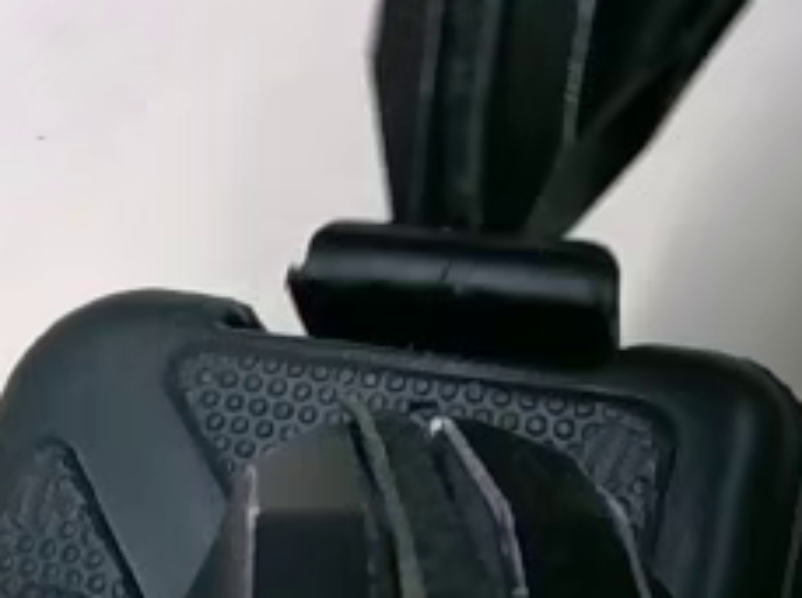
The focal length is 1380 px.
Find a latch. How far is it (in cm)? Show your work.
Location: (450, 288)
Edges: (288, 280), (619, 309)
Apparent size = √((619 - 288)² + (309 - 280)²) = 332 px
Actual size ≈ 2.7 cm
Depth = focal length · actual size / apparent size = 1380 · 2.7 / 332 = 11.2 cm
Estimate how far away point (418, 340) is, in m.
0.112
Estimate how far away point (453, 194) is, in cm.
10.9
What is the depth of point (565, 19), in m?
0.101
